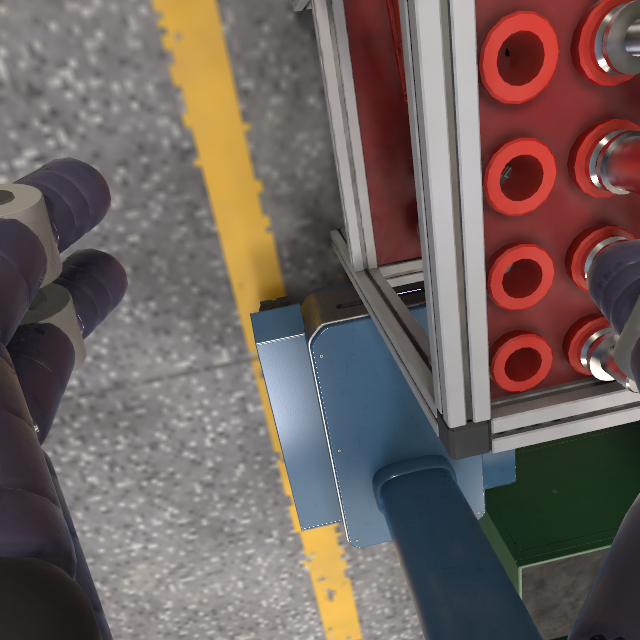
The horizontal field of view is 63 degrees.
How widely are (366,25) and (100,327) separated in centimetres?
82.9

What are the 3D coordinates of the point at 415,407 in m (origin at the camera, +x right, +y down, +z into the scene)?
(0.191, 0.175, 1.052)

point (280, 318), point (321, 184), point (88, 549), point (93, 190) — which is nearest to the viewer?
point (93, 190)

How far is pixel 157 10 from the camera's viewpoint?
0.95m

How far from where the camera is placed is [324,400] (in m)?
1.02

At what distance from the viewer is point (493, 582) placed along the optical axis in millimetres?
818

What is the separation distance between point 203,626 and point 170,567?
0.27 meters

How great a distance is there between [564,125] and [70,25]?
91.6cm

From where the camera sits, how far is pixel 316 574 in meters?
1.57

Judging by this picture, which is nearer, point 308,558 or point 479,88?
point 479,88

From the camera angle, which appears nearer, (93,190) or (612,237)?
(93,190)

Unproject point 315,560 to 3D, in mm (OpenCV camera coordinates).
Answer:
(-13, 709, 1552)

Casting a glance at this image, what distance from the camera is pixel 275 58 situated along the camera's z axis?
3.318 feet

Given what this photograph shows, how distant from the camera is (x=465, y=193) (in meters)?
0.39

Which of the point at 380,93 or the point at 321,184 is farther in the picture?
the point at 321,184

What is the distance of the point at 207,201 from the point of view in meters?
1.10

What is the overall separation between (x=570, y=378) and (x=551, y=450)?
3.474 ft

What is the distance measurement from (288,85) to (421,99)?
747 millimetres

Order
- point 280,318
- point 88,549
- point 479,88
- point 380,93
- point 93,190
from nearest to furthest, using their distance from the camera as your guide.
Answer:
point 93,190
point 479,88
point 380,93
point 280,318
point 88,549

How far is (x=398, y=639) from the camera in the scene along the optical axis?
1744 millimetres

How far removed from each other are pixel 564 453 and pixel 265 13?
50.62 inches

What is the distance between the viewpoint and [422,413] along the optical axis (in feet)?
3.48

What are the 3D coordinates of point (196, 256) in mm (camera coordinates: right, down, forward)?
(-268, -138, 1144)
